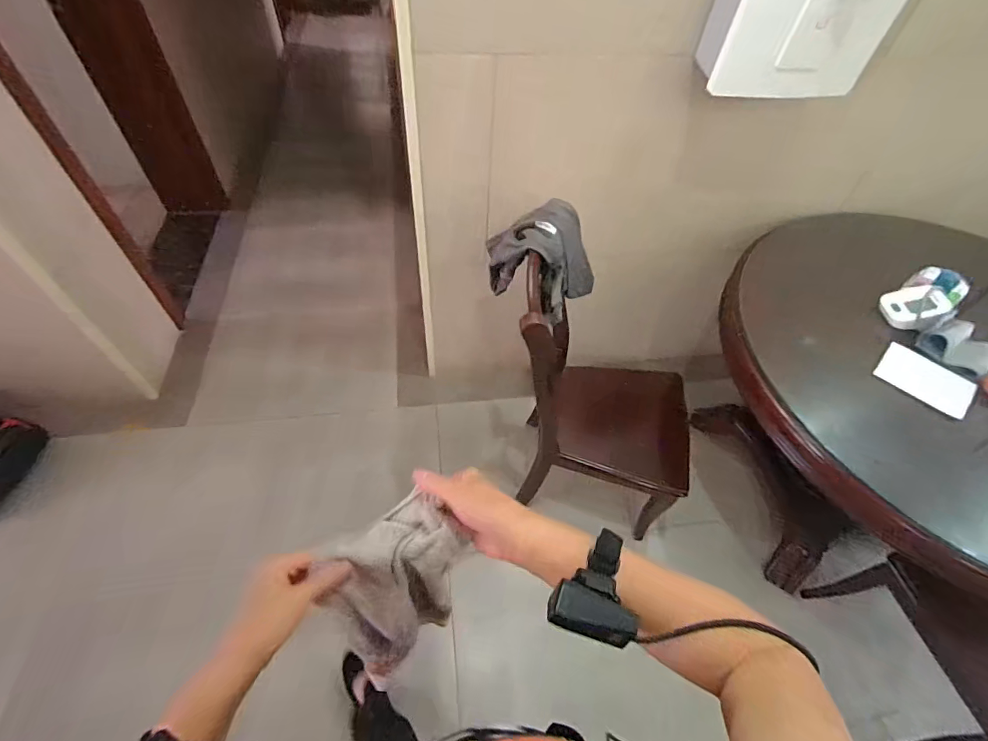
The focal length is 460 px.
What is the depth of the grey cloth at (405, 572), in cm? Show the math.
Opposite edges: (347, 627), (469, 532)
Physical size: about 17.0 cm
Size in the image = sqrt((469 - 347)^2 + (627 - 532)^2) = 155 px
Distance = focal length * physical size / size in the image = 460 * 17.0 / 155 = 50.5 cm
